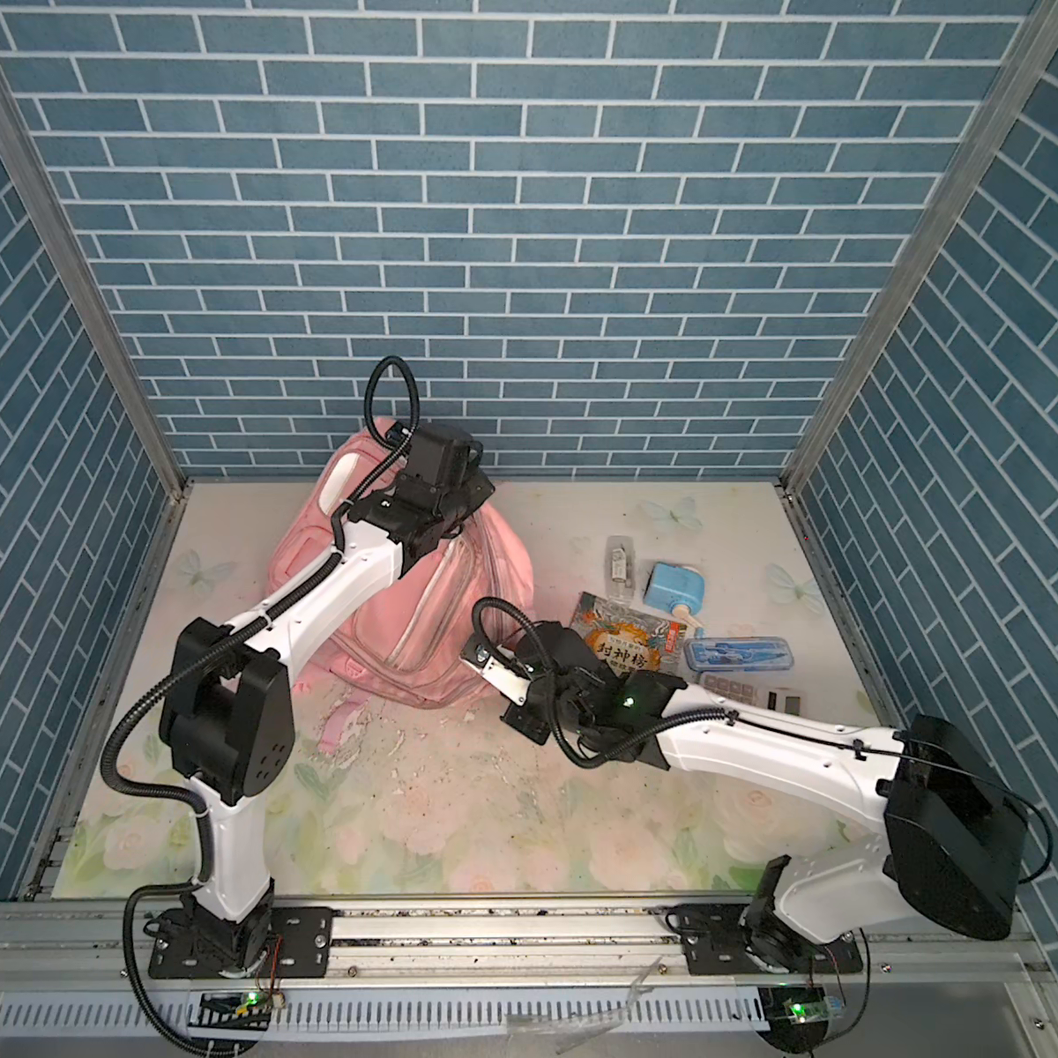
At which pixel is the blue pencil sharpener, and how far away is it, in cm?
(669, 585), 102.5 cm
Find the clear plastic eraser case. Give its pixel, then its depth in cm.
(622, 550), 111.6 cm
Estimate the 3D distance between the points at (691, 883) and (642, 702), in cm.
35.6
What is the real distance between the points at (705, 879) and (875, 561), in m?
0.583
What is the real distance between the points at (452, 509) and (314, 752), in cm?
41.7
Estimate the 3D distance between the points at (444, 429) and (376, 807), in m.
0.504
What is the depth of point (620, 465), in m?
1.261
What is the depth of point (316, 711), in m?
0.937
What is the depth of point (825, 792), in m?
0.485
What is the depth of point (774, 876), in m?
0.672
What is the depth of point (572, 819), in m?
0.847
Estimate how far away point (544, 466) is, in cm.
125.5
